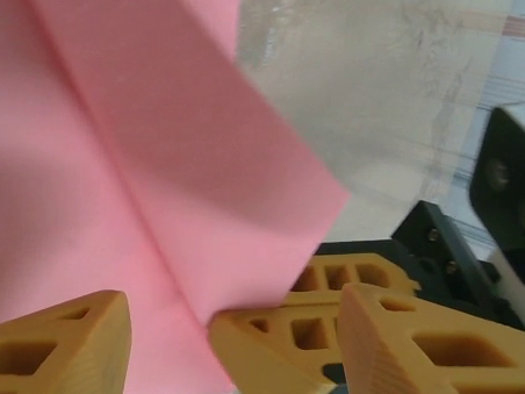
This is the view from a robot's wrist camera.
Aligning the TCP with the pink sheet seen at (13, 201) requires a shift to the left.
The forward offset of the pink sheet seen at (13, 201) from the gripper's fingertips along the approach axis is 0.9 cm.
